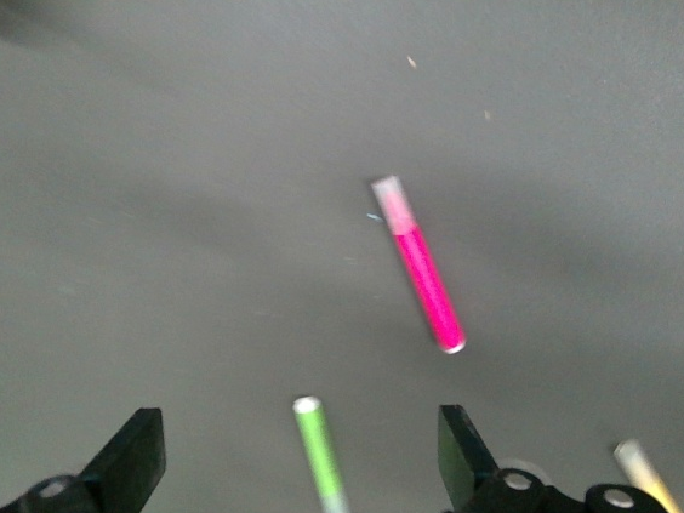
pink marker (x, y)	column 426, row 273
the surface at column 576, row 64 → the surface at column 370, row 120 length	12 cm
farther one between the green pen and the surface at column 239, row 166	the green pen
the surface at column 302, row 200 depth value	32 cm
